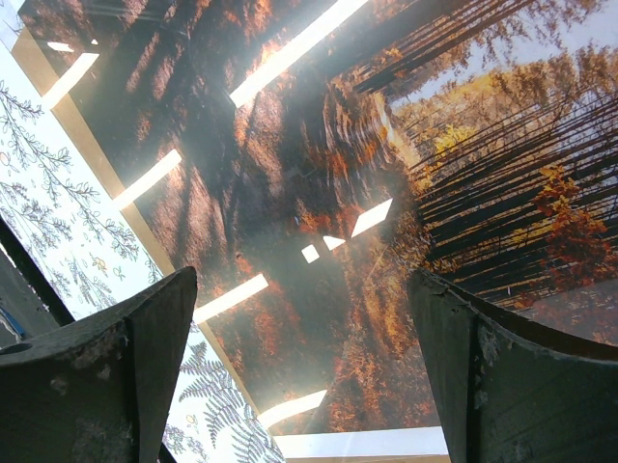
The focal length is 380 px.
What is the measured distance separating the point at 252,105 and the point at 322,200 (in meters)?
0.048

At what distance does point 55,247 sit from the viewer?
10.38 inches

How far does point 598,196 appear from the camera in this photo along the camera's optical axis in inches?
4.58

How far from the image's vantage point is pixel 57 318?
0.302 meters

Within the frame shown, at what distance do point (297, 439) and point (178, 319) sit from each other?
0.461 ft

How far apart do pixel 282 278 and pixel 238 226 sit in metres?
0.033

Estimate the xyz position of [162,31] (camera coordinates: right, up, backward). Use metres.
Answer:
(-0.061, 0.085, -0.159)

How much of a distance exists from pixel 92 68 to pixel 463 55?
170 mm

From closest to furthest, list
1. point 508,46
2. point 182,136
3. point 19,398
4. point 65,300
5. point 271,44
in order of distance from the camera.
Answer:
point 19,398
point 508,46
point 271,44
point 182,136
point 65,300

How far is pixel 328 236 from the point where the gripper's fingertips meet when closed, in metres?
0.023

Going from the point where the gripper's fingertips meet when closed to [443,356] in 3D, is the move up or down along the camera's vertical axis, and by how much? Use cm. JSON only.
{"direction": "down", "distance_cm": 2.0}

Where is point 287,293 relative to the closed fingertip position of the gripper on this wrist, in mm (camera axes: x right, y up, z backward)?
(-8, -12, -34)

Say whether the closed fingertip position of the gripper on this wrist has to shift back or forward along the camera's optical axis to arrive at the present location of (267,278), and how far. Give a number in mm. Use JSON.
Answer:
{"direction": "forward", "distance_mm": 36}

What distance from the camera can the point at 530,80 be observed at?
0.369 feet

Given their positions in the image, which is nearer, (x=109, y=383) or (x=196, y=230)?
(x=109, y=383)

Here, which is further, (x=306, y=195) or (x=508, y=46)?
(x=306, y=195)

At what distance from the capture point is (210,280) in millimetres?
204

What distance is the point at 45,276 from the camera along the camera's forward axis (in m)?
0.284

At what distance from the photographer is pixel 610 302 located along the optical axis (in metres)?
0.126

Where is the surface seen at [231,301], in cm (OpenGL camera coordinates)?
(-4.1, -3.7, -20.3)

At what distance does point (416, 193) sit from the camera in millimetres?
139

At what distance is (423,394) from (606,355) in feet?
0.388

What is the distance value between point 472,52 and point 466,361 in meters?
0.091

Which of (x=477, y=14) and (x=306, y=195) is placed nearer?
(x=477, y=14)

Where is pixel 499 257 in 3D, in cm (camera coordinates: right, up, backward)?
(6.9, -0.9, -13.6)

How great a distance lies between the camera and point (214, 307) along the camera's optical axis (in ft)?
0.693

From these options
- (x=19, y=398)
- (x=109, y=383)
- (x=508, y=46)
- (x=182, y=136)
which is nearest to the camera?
(x=19, y=398)
